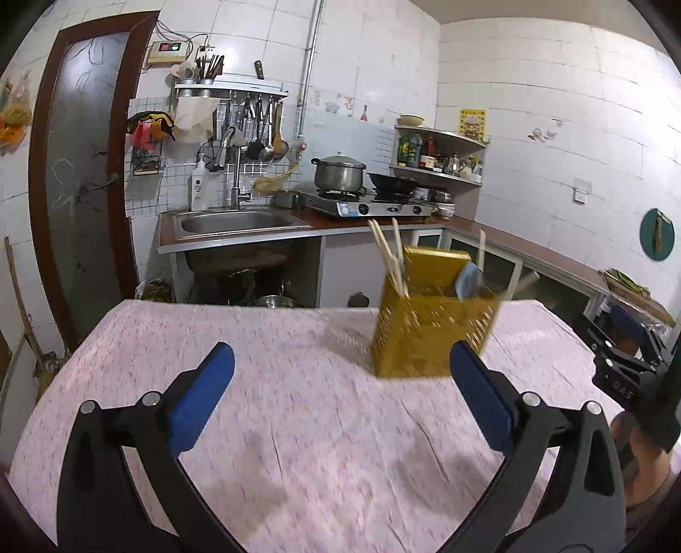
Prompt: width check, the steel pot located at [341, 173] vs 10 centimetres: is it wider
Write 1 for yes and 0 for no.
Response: 1

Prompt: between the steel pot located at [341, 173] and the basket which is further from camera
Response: steel pot

